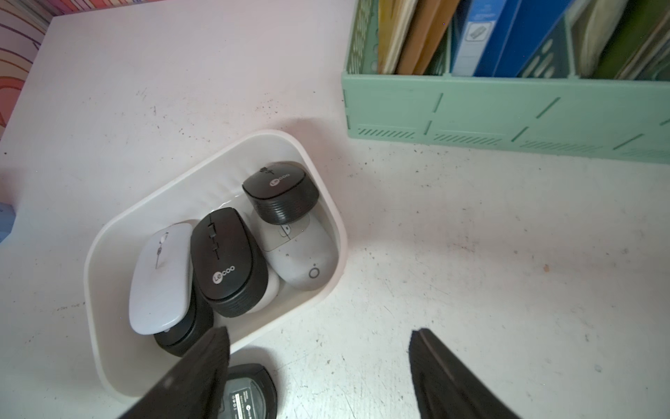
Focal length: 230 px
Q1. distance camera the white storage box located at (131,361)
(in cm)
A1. 22.4 centimetres

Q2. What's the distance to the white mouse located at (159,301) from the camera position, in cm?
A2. 22.5 centimetres

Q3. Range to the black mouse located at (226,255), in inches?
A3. 8.3 inches

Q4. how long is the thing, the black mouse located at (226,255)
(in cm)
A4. 9.9 centimetres

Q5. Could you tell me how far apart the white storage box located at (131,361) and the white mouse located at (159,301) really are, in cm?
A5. 5.9 centimetres

